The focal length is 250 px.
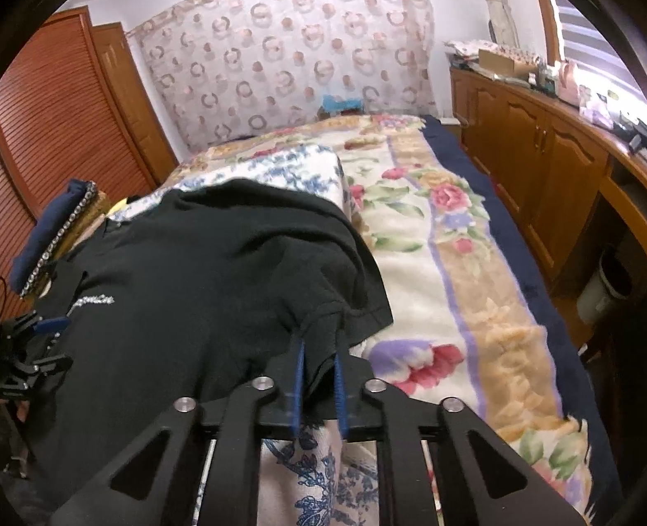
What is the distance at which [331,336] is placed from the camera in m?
0.114

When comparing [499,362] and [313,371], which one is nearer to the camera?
[313,371]

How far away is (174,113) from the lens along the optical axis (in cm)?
171.6

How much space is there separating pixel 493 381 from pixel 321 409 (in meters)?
0.349

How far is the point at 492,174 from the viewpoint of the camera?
4.091 ft

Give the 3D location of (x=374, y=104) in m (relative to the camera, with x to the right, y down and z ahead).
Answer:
(0.399, -1.203, 1.659)

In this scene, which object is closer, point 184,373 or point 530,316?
point 184,373

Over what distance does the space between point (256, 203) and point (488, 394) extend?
406 millimetres

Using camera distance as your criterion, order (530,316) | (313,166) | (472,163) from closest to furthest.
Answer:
1. (313,166)
2. (530,316)
3. (472,163)

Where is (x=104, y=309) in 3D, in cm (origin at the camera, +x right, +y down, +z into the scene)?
(-21.8, 4.5, 18.2)

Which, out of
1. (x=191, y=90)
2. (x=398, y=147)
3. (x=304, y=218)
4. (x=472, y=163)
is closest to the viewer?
(x=304, y=218)

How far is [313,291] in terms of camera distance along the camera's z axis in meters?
0.136

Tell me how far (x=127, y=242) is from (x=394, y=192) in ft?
2.097

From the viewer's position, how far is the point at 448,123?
1.542 meters

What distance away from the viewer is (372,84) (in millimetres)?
1549

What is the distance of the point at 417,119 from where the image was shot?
111.4cm

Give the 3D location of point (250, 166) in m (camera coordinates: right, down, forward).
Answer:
(-0.099, -0.133, 0.326)

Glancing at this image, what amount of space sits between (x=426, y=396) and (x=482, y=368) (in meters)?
0.101

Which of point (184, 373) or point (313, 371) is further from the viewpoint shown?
point (184, 373)

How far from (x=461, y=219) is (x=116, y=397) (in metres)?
0.686

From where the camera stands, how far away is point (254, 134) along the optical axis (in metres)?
1.926

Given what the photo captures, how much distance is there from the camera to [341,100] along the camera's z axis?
5.485ft

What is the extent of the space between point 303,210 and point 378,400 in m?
0.176
